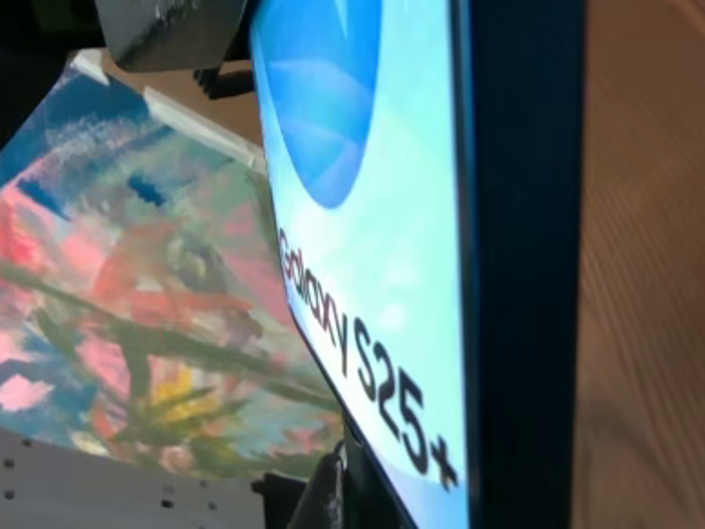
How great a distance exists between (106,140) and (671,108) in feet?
2.314

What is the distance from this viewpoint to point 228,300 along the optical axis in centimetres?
105.8

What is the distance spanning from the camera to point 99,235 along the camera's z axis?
3.104ft

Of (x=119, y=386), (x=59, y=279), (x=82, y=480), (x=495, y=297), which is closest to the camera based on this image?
(x=495, y=297)

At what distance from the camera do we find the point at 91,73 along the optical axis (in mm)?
767

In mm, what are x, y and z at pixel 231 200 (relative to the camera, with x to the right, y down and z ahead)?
(-186, -97, 914)

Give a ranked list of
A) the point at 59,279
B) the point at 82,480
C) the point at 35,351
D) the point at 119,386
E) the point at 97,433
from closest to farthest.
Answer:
1. the point at 82,480
2. the point at 59,279
3. the point at 35,351
4. the point at 119,386
5. the point at 97,433

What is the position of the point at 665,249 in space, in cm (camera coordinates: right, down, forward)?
(22.2, -1.0, 41.5)

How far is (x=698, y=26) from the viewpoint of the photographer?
0.477 meters

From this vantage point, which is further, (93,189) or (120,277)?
(120,277)

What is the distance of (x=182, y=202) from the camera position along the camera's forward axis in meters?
0.910

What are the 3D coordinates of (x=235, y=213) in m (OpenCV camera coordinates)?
(-0.184, -0.079, 0.930)

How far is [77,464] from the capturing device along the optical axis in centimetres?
34.2

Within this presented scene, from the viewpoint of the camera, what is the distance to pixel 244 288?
103.9 centimetres

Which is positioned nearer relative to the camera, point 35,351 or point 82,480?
point 82,480

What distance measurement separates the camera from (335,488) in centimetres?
7.9

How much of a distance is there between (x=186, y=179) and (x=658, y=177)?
0.651 metres

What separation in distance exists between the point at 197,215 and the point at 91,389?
0.527 m

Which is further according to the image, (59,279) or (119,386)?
(119,386)

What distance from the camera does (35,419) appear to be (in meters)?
1.268

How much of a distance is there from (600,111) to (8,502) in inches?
21.02

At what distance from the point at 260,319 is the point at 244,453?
0.474 metres

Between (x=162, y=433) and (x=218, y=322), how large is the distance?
15.99 inches
